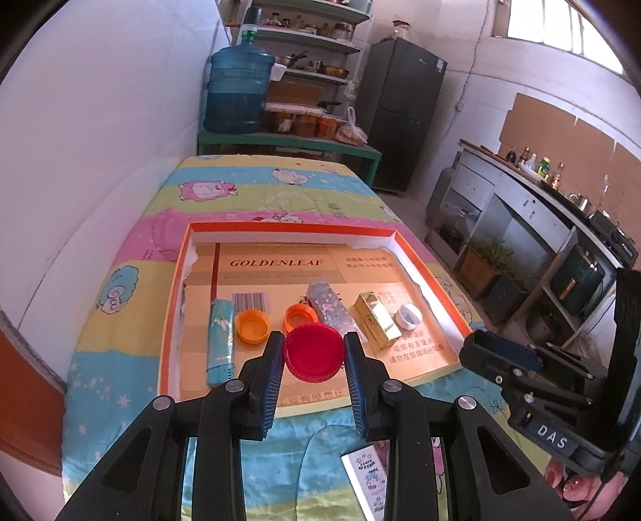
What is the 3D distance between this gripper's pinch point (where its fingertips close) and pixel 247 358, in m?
0.10

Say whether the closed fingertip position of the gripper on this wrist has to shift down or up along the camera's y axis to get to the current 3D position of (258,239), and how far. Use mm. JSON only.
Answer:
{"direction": "up", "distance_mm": 82}

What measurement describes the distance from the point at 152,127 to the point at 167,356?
0.42 metres

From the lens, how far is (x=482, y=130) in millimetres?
1421

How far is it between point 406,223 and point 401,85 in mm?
1177

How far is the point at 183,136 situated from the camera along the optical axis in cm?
55.7

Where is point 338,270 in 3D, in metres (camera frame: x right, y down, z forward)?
(0.028, -0.006, 0.309)

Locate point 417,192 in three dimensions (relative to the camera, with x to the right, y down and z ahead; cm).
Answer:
(100.0, -81.1, 219.6)

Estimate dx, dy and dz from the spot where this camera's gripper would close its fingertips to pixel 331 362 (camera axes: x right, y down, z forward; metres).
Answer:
(0.008, 0.009, -0.013)

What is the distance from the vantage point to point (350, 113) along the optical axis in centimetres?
93.4

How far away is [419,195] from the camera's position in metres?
2.18

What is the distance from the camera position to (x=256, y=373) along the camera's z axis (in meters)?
0.09

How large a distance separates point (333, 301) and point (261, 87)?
0.98 m

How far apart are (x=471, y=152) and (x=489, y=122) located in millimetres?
750

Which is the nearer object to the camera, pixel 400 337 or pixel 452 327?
pixel 400 337

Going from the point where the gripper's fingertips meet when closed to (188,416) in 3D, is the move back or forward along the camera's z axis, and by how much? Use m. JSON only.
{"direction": "back", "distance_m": 0.066}

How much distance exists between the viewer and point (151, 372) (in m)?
0.16

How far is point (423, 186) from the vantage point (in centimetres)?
211.2

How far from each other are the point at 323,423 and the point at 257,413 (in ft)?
0.40

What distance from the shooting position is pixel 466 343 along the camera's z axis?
151 mm

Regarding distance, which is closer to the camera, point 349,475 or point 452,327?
point 349,475

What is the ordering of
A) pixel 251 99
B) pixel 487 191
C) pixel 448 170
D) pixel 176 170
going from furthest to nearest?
1. pixel 448 170
2. pixel 487 191
3. pixel 251 99
4. pixel 176 170

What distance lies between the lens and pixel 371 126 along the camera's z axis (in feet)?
5.67

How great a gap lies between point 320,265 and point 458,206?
4.743ft

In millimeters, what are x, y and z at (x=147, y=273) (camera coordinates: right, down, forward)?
(-194, -2, 238)

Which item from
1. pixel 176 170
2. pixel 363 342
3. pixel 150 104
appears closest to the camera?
pixel 363 342

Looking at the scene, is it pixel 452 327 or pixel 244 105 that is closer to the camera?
pixel 452 327
